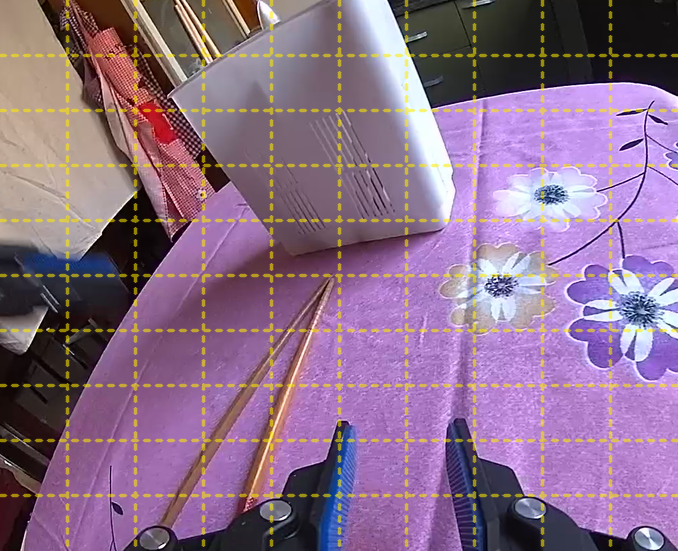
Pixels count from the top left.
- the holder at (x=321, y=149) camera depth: 0.23 m
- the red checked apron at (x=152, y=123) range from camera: 1.14 m
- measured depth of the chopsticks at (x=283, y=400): 0.21 m
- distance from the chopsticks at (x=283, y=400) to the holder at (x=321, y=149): 0.15 m
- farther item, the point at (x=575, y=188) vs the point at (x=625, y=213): the point at (x=575, y=188)
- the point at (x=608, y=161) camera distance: 0.23 m
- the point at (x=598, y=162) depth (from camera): 0.23 m
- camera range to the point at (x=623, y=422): 0.12 m
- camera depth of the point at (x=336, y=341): 0.22 m
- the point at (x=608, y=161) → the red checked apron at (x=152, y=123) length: 1.28 m
